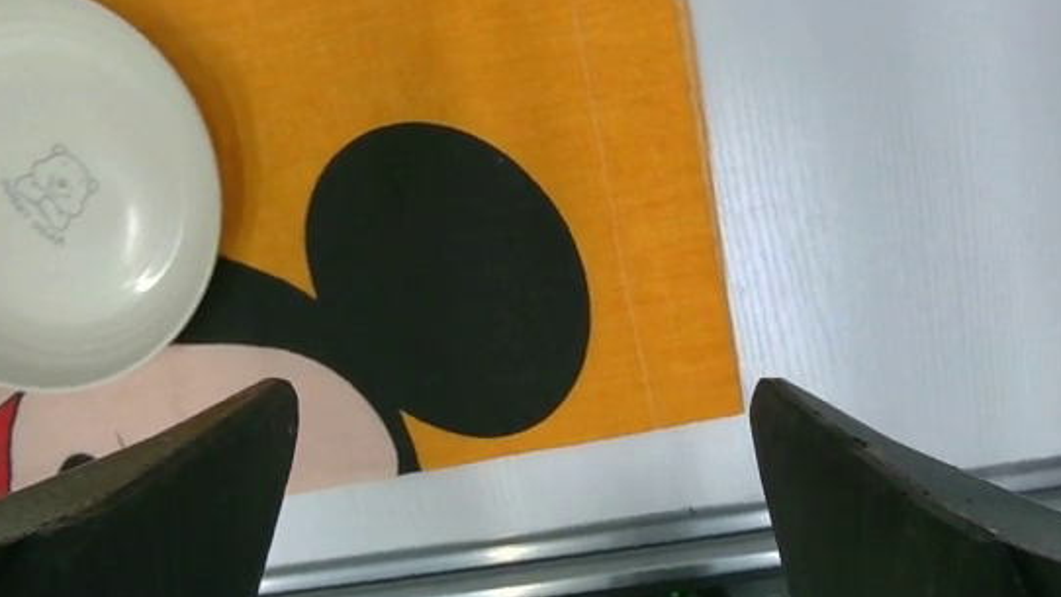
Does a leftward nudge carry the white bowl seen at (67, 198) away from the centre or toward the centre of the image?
away from the centre
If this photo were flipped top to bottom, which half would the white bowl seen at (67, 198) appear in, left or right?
left
